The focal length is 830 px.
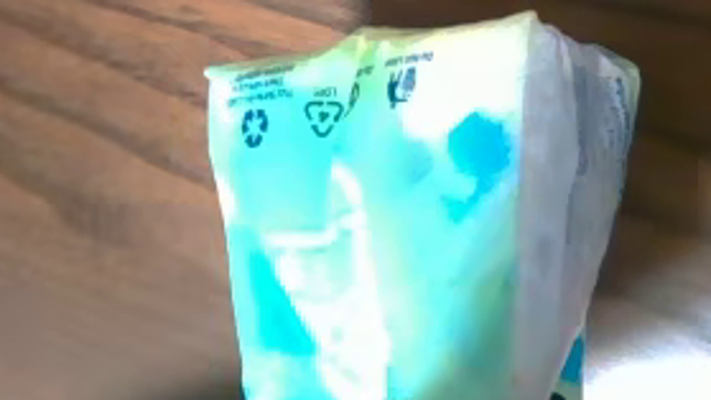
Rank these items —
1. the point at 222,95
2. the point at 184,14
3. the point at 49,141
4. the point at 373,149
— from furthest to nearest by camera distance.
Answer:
1. the point at 49,141
2. the point at 184,14
3. the point at 222,95
4. the point at 373,149

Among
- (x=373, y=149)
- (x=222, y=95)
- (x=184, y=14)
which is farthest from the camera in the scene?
(x=184, y=14)

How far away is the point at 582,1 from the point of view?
11.1cm

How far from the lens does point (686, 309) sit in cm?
11.7

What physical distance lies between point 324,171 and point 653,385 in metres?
0.063

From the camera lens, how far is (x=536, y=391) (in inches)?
3.15

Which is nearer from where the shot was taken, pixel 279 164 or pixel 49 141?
pixel 279 164

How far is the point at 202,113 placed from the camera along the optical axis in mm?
151

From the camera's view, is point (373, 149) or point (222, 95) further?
point (222, 95)

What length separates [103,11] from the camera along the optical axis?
0.155m

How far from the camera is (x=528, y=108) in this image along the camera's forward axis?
7.9 cm

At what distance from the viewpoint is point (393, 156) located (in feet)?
0.275

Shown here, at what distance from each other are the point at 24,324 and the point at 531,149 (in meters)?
0.150

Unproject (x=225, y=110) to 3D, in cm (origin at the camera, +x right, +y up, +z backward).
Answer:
(-1.6, 1.2, -10.9)

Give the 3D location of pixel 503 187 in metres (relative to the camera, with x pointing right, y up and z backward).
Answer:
(0.014, 0.001, -0.078)

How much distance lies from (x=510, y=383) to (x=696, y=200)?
0.050 metres

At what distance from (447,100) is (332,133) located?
0.072ft

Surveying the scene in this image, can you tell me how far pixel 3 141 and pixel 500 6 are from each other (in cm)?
11.3

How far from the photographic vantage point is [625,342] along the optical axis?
0.123 metres

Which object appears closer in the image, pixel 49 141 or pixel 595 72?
pixel 595 72

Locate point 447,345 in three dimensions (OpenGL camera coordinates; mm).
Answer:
(9, -14, -79)

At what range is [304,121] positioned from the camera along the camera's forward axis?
102 mm
